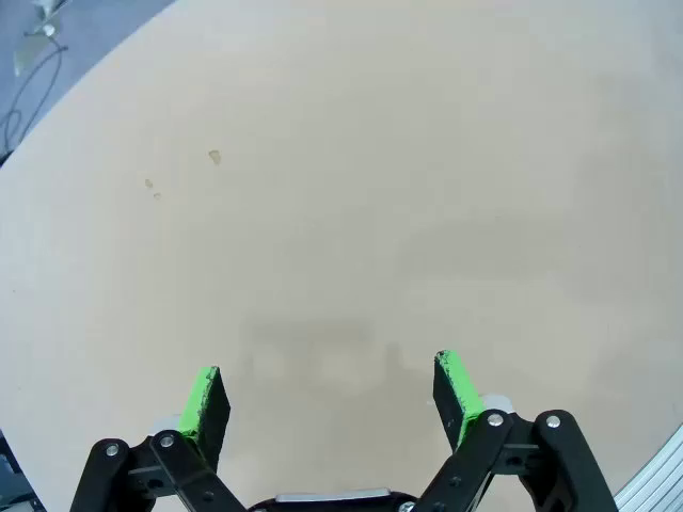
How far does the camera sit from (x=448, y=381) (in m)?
0.122

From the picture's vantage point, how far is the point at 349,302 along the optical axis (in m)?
0.255

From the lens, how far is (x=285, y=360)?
0.255 meters

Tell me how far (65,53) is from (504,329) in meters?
2.249

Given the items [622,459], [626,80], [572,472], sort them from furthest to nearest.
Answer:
[626,80] → [622,459] → [572,472]

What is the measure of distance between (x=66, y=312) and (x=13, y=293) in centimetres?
8.9

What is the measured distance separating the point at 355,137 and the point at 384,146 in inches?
0.86

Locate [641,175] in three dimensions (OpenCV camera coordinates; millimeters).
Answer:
(247, -71, 244)

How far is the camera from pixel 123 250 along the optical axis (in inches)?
10.82

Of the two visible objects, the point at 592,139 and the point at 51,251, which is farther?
the point at 51,251

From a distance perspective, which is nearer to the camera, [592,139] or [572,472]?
[572,472]

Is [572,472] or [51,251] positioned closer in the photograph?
[572,472]

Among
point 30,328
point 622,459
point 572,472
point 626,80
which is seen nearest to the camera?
point 572,472

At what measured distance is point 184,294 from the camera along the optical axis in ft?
0.873

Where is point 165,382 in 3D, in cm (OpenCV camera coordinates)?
(-13.1, 9.1, 26.0)

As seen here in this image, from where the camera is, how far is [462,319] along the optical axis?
247 mm

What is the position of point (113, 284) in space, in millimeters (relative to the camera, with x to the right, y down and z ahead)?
(-182, 18, 273)

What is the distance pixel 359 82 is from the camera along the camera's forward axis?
27.2cm

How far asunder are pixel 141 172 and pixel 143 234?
0.172ft

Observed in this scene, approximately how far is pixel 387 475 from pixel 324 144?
23.8 cm

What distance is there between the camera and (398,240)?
0.256 m

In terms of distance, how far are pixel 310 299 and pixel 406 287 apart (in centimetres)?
6.4

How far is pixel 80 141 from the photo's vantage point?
0.959 feet
